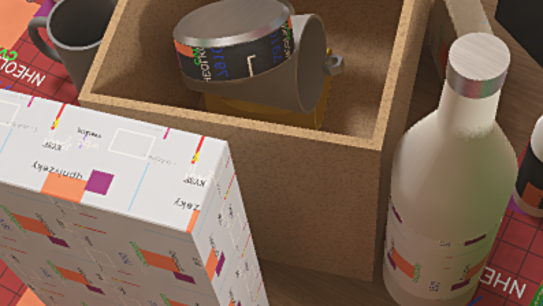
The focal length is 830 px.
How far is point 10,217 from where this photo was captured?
1.581 ft

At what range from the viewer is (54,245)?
0.502 metres

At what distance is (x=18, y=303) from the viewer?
709 mm

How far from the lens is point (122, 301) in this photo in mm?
568

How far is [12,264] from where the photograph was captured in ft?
1.895

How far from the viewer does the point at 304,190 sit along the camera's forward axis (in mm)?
577

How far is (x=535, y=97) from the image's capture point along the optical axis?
2.525ft

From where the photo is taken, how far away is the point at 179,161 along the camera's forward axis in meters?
0.428
